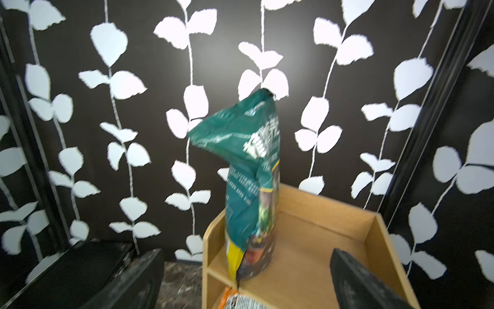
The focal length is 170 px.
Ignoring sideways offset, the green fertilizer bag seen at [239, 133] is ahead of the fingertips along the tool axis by 155 millimetres.
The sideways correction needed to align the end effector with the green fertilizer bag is 9 millimetres to the left.
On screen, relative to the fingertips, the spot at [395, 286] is lower.
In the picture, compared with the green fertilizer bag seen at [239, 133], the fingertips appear lower.
